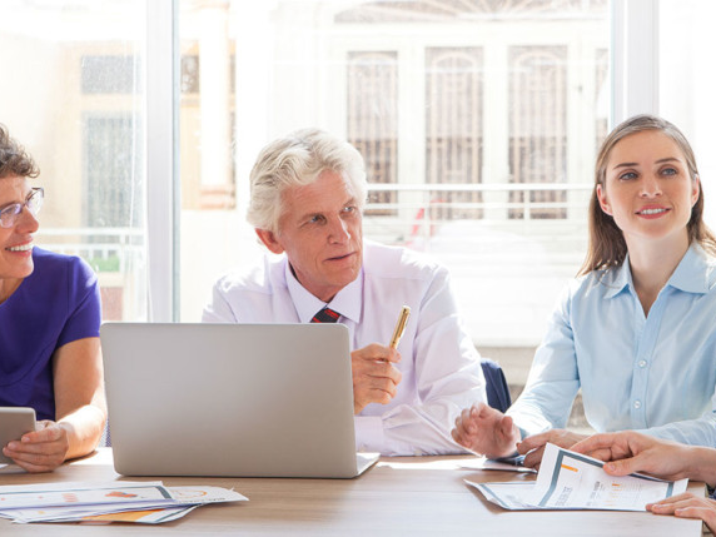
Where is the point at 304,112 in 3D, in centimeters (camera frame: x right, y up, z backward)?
(-18, 53, -346)

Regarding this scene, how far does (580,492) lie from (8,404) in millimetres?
1399

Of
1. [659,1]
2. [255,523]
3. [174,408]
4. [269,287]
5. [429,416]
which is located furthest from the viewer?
[659,1]

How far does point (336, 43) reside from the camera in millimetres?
3421

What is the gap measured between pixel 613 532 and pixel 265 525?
1.59ft

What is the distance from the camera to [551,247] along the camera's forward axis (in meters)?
3.41

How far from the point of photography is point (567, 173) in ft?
11.0

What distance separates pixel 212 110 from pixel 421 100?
72 centimetres

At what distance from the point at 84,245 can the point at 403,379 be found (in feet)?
5.30

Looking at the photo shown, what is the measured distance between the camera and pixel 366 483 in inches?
67.2

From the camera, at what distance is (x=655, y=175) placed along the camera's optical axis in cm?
234

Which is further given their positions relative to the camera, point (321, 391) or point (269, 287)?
point (269, 287)

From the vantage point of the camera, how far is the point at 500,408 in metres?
2.47

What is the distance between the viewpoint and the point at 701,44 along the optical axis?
316 cm

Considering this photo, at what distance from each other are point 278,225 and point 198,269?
3.78ft

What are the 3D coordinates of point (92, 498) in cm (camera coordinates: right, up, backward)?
(-41, -36, -158)

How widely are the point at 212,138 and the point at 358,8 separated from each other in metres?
0.67

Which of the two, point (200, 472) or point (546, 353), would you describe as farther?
point (546, 353)

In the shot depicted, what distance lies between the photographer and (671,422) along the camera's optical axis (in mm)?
2250

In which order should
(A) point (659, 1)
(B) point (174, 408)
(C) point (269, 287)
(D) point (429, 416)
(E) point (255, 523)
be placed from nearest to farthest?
(E) point (255, 523), (B) point (174, 408), (D) point (429, 416), (C) point (269, 287), (A) point (659, 1)

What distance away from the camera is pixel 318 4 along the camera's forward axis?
11.2 feet

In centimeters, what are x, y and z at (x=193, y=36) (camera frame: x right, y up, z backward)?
(-56, 79, -347)

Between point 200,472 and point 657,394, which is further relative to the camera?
point 657,394
